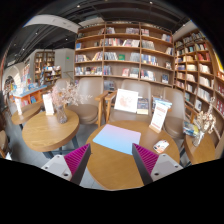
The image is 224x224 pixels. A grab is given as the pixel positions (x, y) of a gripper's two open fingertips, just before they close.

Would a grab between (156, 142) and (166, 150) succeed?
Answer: Yes

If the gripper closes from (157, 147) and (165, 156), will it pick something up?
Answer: No

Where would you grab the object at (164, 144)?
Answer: [[156, 142], [165, 151]]

